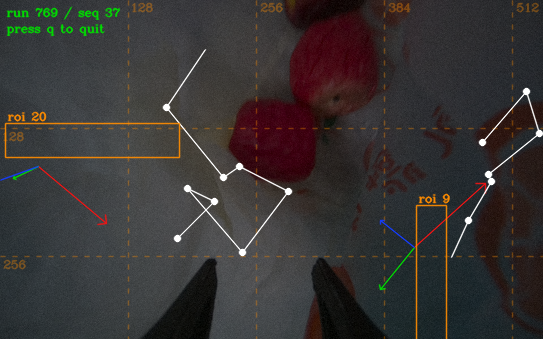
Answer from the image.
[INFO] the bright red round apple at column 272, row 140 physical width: 6cm
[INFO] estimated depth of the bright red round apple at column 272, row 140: 14cm
